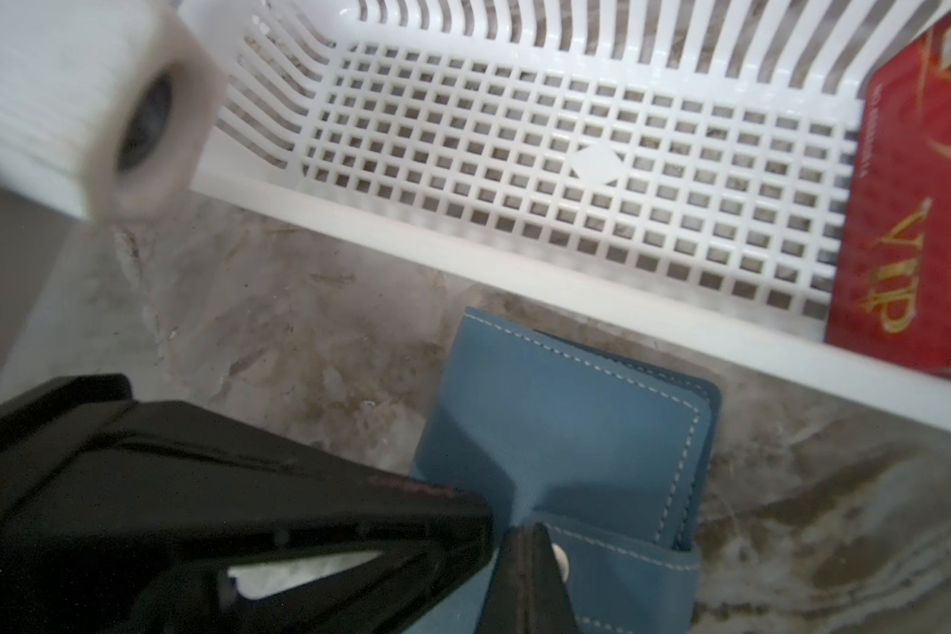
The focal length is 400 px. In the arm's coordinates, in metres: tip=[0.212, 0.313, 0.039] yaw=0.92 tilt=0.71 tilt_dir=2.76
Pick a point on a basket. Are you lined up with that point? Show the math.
Basket: at (598, 167)
Going straight down, the gripper lands at: (541, 520)
Error right in the picture ≈ 0.021 m
Error up in the picture ≈ 0.103 m
Picture right, in the arm's axes = (cos(yaw), sin(yaw)) = (cos(0.92), sin(0.92)) = (0.606, 0.796)
Picture up, in the arm's axes = (-sin(yaw), cos(yaw)) = (-0.796, 0.606)
Move = error right * picture right + error up * picture up = 0.021 * (0.606, 0.796) + 0.103 * (-0.796, 0.606) = (-0.069, 0.079) m
Goal = tip + move = (0.212, 0.313) + (-0.069, 0.079) = (0.143, 0.392) m
Distance to move = sqrt((-0.069)^2 + 0.079^2) = 0.105 m
Lined up (within 0.02 m)? 0.105 >= 0.02, so no
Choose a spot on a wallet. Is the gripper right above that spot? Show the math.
Wallet: at (569, 436)
Going straight down, the gripper lands at: (541, 520)
Error right in the picture ≈ 0.010 m
Error up in the picture ≈ 0.024 m
Picture right, in the arm's axes = (cos(yaw), sin(yaw)) = (cos(0.92), sin(0.92)) = (0.606, 0.796)
Picture up, in the arm's axes = (-sin(yaw), cos(yaw)) = (-0.796, 0.606)
Move = error right * picture right + error up * picture up = 0.010 * (0.606, 0.796) + 0.024 * (-0.796, 0.606) = (-0.013, 0.023) m
Goal = tip + move = (0.212, 0.313) + (-0.013, 0.023) = (0.199, 0.336) m
Distance to move = sqrt((-0.013)^2 + 0.023^2) = 0.026 m
Lined up (within 0.02 m)? 0.026 >= 0.02, so no
